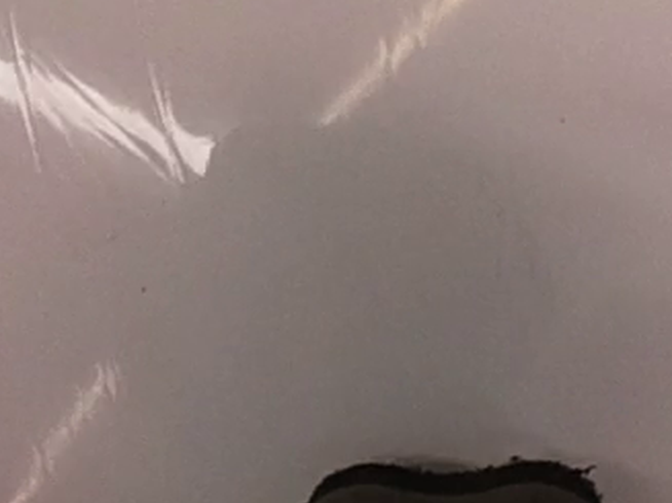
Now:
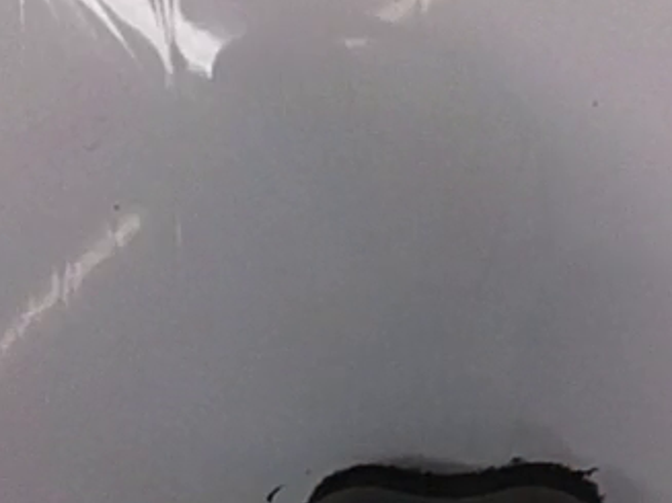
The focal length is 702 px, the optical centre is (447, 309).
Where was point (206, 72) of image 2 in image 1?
[201, 164]
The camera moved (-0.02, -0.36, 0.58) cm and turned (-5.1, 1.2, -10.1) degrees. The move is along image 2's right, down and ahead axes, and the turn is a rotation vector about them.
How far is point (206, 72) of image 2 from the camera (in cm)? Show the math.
Match in image 1: (201, 164)
Lens distortion: too large to triangulate
Depth by eye ≈ 8.3 cm
